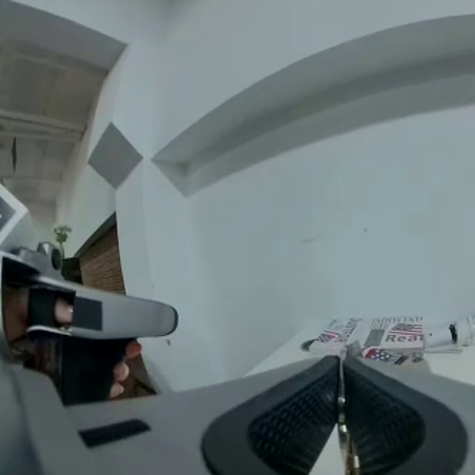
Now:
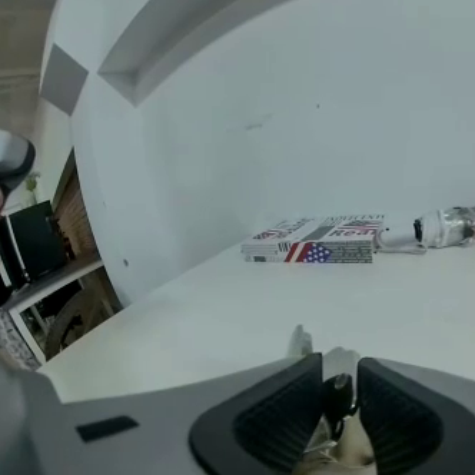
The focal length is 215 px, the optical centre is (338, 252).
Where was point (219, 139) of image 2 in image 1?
[274, 246]
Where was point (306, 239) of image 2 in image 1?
[368, 345]
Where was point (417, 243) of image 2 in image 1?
[453, 344]
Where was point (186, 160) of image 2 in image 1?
[239, 258]
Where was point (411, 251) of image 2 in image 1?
[450, 350]
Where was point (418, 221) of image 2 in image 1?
[453, 326]
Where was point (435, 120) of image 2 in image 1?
[458, 242]
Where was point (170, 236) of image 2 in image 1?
[212, 321]
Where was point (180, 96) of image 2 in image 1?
[235, 201]
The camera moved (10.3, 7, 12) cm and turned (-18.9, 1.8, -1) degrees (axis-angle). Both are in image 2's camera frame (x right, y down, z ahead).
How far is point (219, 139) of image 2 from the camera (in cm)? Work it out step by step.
Match in image 1: (274, 246)
Lens distortion: too large to triangulate
Depth by eye ≈ 51.0 cm
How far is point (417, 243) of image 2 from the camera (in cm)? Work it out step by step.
Match in image 1: (453, 344)
Lens distortion: too large to triangulate
Depth by eye ≈ 34.6 cm
